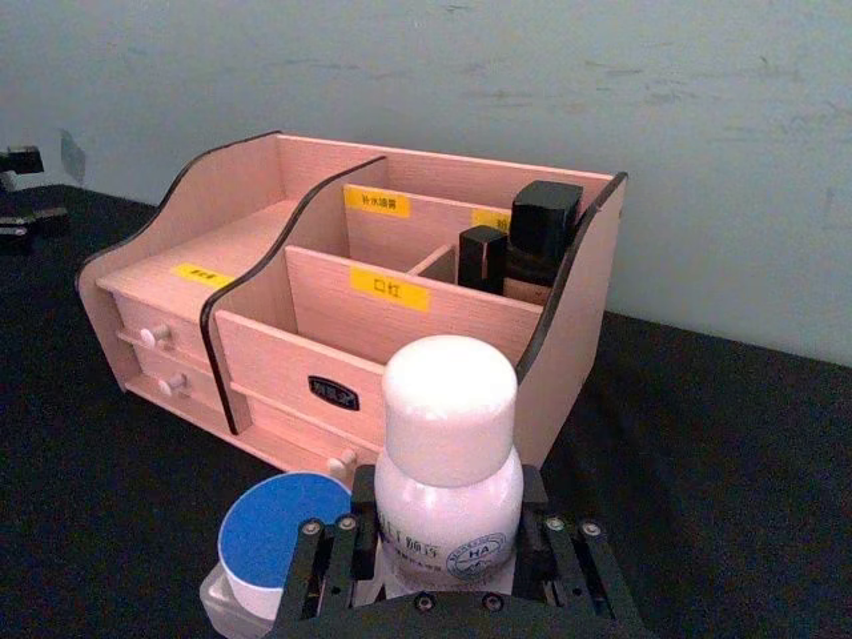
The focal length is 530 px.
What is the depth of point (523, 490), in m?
0.15
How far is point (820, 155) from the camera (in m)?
0.33
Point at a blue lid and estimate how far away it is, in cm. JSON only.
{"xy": [258, 533], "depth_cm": 20.0}
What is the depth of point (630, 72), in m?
0.36
